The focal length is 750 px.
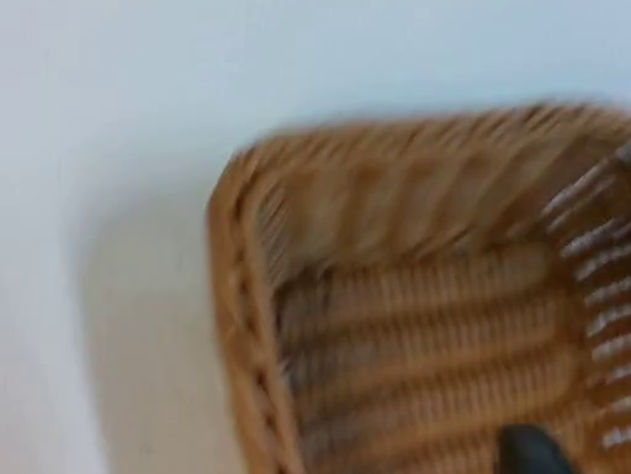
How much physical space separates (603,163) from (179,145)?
0.18 meters

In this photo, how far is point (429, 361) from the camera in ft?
1.04

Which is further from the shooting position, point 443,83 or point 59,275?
point 443,83

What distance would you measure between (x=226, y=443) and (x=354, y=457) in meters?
0.05

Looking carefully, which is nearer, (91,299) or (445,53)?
(91,299)

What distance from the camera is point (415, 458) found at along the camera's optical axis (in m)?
0.30

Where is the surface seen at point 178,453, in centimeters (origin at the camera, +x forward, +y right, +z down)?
(27.0, -4.9, 7.7)

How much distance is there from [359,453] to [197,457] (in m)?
0.06

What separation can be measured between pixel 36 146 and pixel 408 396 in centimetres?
17.4

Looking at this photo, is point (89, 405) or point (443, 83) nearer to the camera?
point (89, 405)

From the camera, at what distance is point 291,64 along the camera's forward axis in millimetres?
344

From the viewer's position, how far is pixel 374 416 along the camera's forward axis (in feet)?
0.98

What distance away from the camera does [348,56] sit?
0.36 metres

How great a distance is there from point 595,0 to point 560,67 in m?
0.06

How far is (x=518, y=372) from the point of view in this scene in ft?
1.09

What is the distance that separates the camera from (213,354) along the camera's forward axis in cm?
28.7

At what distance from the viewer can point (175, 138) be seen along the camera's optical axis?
1.013 ft

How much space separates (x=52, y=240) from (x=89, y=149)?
0.127 ft

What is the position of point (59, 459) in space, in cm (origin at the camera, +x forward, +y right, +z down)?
(25.6, -8.6, 7.5)

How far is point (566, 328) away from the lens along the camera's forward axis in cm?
34.8

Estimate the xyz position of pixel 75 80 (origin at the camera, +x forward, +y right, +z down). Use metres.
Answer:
(0.298, -0.093, -0.060)
